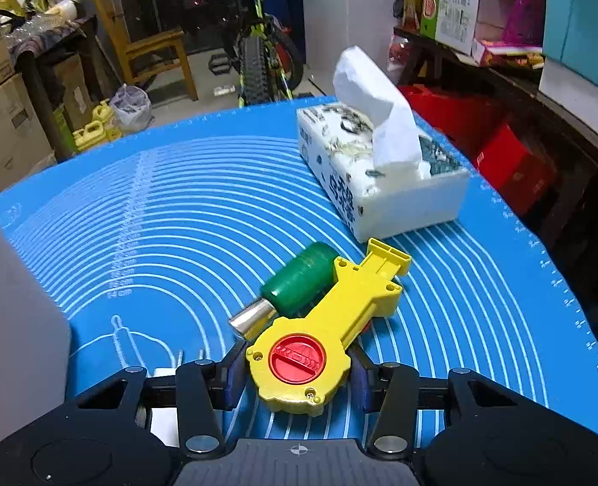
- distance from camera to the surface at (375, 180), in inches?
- 7.7 inches.
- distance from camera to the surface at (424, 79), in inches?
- 37.7 inches.
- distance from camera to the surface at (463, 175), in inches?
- 8.1 inches.
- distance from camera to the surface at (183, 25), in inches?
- 89.6 inches.
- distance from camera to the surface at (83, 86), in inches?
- 45.8 inches.
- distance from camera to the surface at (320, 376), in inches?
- 4.5 inches.
